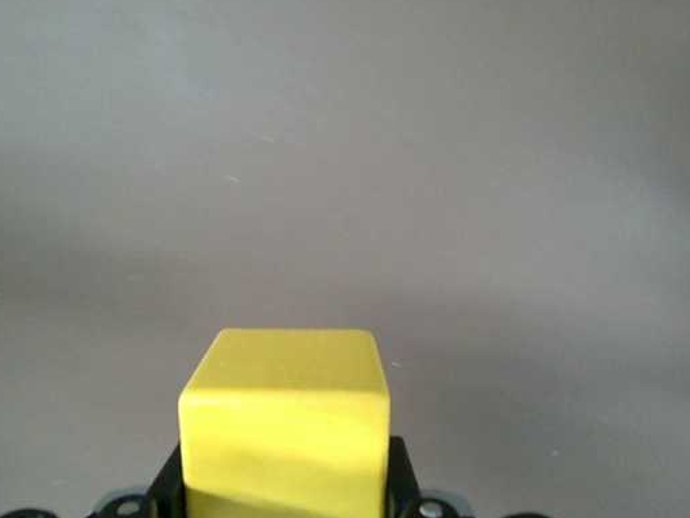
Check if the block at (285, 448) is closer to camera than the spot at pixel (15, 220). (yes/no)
yes
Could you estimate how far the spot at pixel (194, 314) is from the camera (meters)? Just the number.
0.351
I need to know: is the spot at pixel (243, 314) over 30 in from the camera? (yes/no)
no
